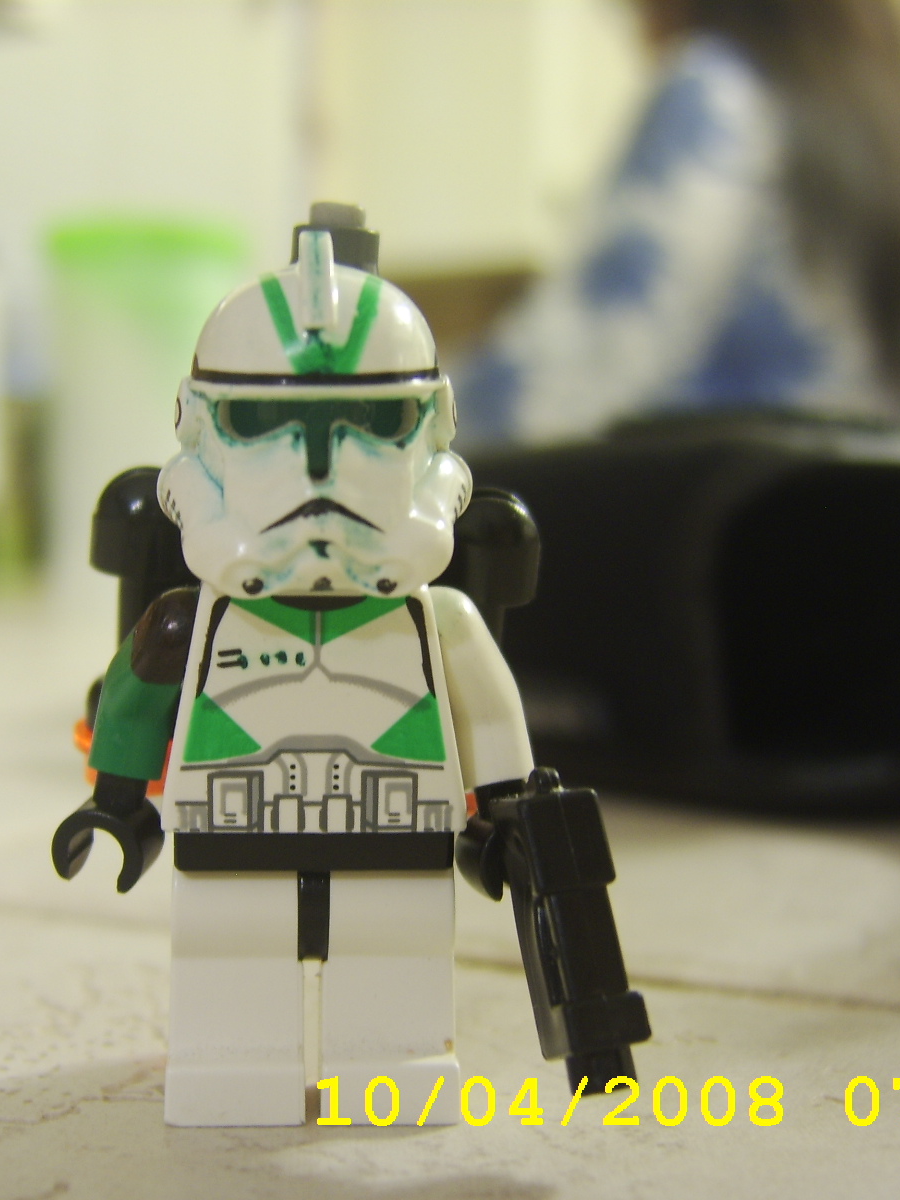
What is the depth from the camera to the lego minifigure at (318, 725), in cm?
8.1
